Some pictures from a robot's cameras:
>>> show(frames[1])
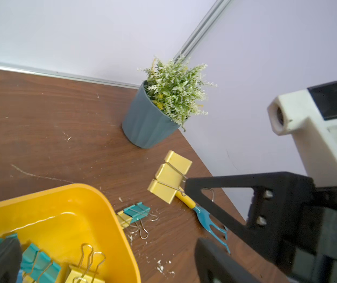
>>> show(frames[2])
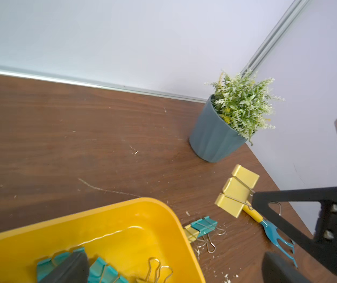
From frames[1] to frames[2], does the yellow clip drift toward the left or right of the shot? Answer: right
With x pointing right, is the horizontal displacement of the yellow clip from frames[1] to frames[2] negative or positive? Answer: positive
